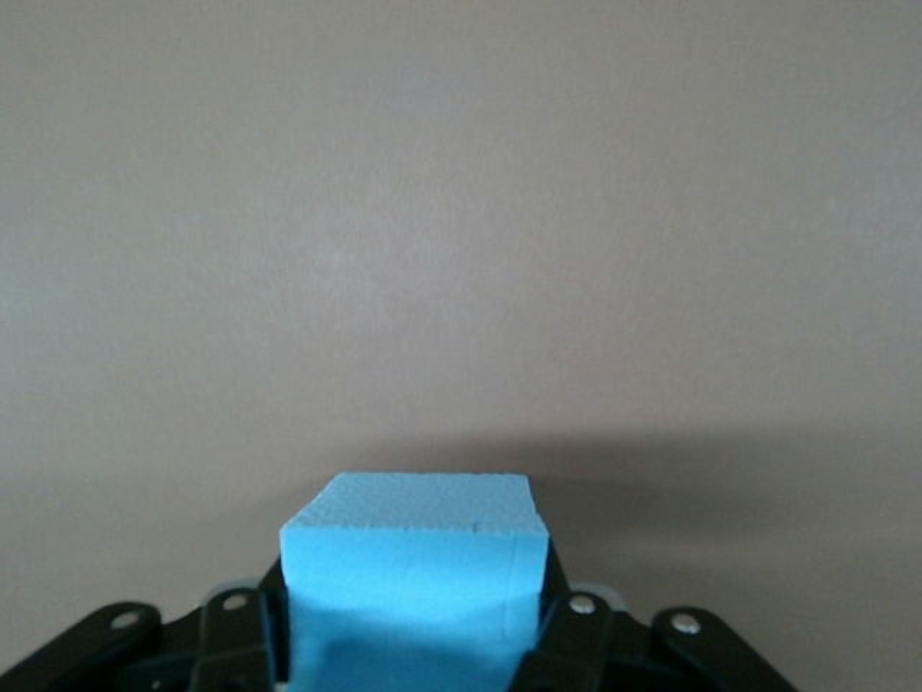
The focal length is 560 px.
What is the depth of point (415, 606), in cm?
11.8
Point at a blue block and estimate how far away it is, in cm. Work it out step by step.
Location: (414, 570)
Opposite edges: (285, 582), (542, 582)
Apparent size = 542 - 285 = 257 px
Real size: about 5.5 cm
Depth = focal length * real size / apparent size = 560 * 5.5 / 257 = 12.0 cm
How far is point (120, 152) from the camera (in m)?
0.185
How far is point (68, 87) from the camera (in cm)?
18.7
